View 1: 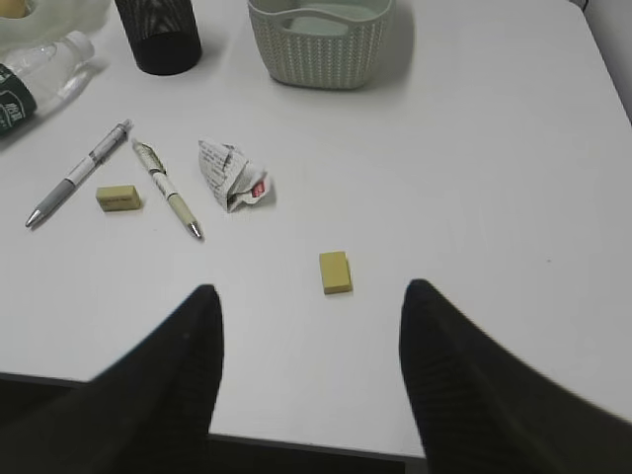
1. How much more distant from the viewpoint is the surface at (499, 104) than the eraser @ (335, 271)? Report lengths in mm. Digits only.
133
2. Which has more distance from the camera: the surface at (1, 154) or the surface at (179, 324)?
surface at (1, 154)
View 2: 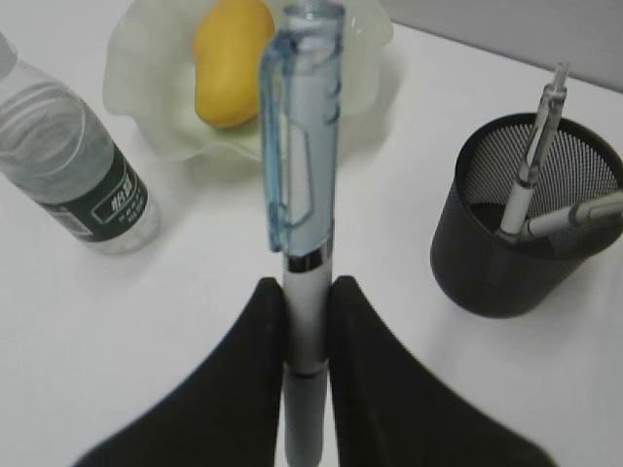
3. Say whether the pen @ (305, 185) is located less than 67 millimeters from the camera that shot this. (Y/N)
N.
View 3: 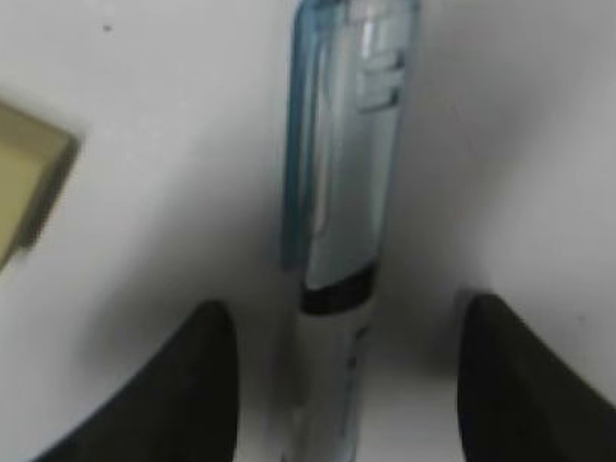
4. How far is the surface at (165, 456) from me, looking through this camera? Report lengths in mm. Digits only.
81
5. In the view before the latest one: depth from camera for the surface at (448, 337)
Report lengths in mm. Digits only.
287
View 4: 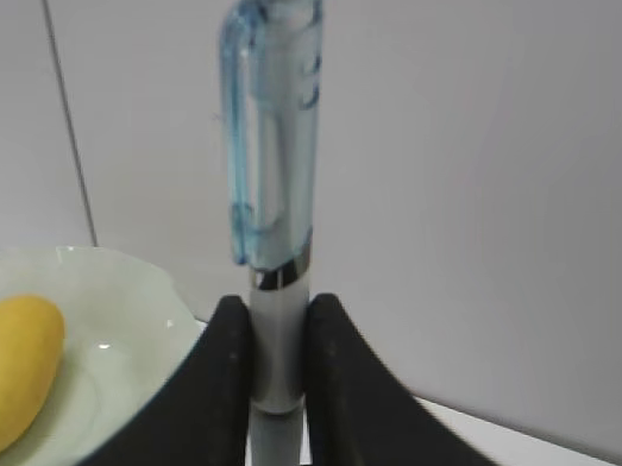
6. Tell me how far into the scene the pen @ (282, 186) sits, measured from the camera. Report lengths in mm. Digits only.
84
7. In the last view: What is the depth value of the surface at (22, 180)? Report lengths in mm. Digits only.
470
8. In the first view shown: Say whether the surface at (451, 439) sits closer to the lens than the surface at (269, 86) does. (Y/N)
Y.
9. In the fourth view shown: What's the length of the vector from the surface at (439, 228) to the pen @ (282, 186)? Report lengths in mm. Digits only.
242
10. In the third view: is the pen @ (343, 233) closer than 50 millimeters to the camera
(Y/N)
N.
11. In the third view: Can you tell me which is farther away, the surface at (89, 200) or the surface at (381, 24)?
surface at (89, 200)
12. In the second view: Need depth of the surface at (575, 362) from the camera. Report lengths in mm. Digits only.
274
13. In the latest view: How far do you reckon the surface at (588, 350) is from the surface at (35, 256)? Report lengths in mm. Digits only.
366
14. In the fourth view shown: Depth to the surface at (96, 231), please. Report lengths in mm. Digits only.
455
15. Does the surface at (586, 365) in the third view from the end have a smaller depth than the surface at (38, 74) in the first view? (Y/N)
Y.
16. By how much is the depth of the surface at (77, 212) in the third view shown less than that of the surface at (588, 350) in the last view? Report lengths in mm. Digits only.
205
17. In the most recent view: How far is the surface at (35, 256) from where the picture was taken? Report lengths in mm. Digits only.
423
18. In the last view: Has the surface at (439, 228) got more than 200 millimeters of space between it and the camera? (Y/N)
Y.
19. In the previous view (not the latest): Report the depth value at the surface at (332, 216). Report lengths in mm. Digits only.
94
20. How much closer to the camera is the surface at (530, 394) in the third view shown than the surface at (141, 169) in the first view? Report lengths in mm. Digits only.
379
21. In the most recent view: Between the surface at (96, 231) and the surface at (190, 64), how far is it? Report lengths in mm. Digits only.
182
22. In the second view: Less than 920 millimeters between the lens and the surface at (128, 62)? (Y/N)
Y.
